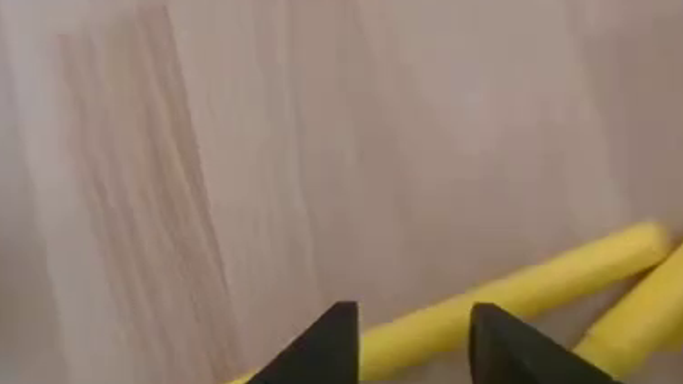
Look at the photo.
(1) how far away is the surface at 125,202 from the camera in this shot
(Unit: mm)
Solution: 175 mm
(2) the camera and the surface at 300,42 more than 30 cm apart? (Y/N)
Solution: N
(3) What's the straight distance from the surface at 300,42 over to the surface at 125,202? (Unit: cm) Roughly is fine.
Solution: 7 cm
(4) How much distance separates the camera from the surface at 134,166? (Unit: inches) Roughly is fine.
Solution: 7 in
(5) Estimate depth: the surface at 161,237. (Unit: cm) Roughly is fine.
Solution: 17 cm
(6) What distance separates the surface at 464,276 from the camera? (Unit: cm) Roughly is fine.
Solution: 15 cm
